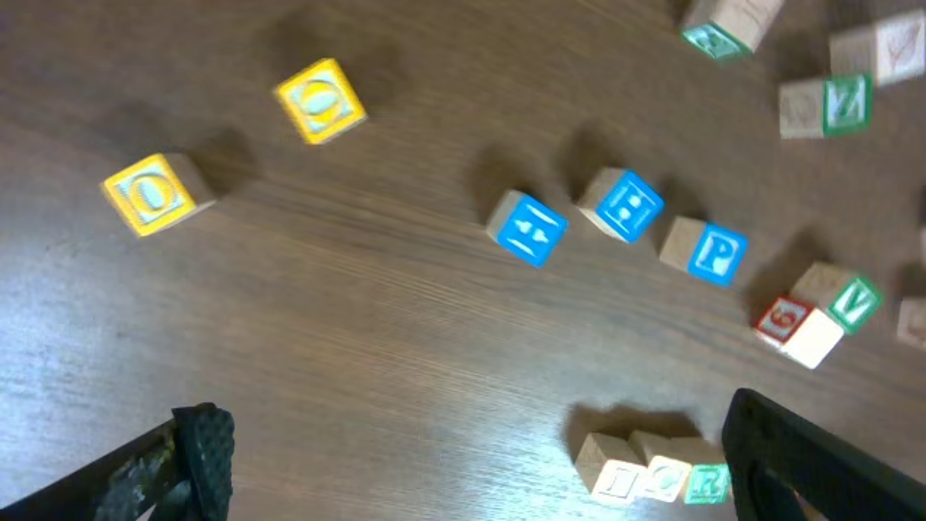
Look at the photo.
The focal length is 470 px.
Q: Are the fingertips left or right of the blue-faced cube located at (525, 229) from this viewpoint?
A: Left.
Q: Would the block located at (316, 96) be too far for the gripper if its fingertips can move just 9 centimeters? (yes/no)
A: Yes.
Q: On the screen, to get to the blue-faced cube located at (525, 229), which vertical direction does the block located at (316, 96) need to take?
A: Down.
